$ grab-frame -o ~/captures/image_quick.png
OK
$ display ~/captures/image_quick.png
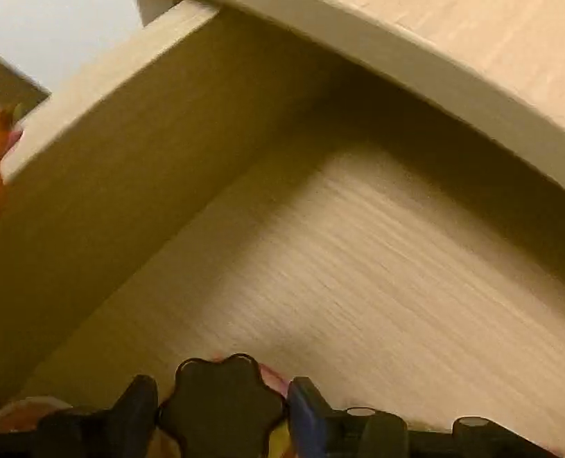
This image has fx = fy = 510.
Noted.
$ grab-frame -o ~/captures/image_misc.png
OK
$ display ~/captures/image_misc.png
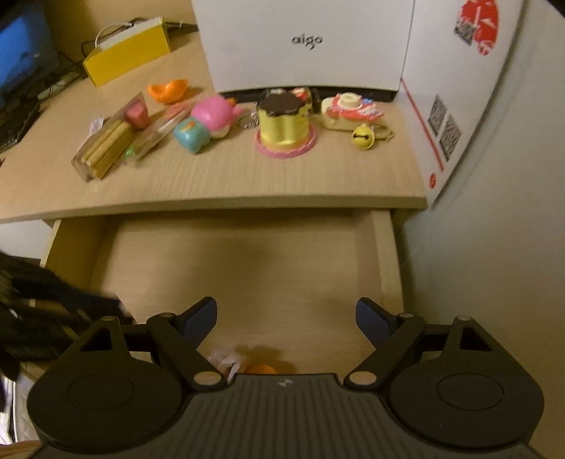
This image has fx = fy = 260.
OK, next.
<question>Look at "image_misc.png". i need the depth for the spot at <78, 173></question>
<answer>22.5 cm</answer>
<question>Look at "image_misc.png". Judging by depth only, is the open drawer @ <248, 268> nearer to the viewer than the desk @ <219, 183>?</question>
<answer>No</answer>
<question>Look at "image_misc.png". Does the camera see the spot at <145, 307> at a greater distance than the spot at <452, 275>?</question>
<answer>Yes</answer>
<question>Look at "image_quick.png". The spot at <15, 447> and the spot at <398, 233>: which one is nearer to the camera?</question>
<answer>The spot at <15, 447></answer>
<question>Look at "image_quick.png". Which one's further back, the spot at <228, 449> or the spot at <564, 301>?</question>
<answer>The spot at <564, 301></answer>
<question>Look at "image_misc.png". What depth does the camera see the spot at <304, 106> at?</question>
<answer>19.6 cm</answer>
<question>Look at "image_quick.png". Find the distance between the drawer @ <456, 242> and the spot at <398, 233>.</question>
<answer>2.9 cm</answer>
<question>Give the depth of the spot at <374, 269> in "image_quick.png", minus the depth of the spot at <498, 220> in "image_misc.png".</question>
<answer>12.9 cm</answer>
